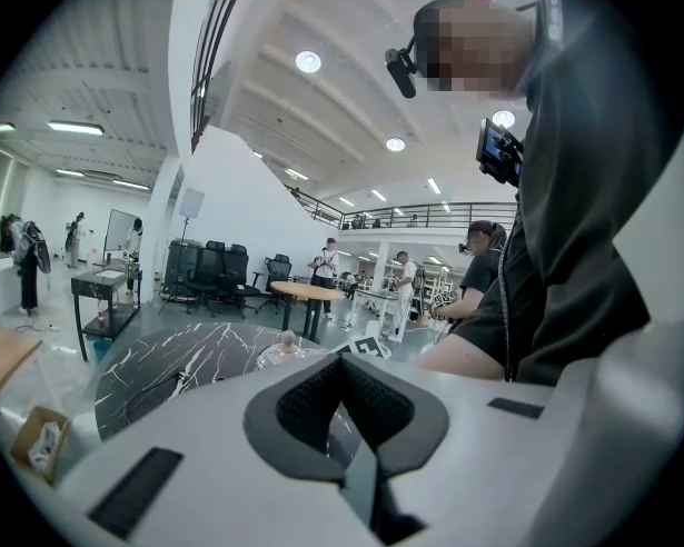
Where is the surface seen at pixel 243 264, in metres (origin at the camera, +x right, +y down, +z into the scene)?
(-1.831, -0.175, 2.831)

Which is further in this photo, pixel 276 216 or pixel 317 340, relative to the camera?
pixel 276 216

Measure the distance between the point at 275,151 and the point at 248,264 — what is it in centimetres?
652.0

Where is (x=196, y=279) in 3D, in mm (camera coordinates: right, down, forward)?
(-2490, 106, 2327)

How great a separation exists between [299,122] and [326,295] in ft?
22.252

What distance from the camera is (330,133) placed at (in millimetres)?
5109

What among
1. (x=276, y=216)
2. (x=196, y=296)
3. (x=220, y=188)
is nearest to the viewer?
(x=196, y=296)

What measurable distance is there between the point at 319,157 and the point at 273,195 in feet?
14.565

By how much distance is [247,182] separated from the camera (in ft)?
11.112

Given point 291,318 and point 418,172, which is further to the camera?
point 418,172

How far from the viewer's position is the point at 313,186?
8802mm

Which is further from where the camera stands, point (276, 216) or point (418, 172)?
point (418, 172)

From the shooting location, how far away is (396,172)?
219.22 inches

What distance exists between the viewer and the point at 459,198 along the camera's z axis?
178.92 inches

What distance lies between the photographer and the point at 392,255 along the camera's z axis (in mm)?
5819

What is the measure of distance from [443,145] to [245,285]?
6976 mm

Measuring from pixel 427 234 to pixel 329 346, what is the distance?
3.900 metres

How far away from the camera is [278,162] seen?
7358 mm

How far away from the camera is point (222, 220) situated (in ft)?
10.391

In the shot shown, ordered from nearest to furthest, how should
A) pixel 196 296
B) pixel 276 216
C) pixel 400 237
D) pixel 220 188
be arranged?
pixel 196 296
pixel 220 188
pixel 276 216
pixel 400 237

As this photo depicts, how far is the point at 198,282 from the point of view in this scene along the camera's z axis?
223.5 cm

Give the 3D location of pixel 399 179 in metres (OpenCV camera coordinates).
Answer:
(2.129, -3.449, 5.519)

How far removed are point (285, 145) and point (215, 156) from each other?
4.694 metres
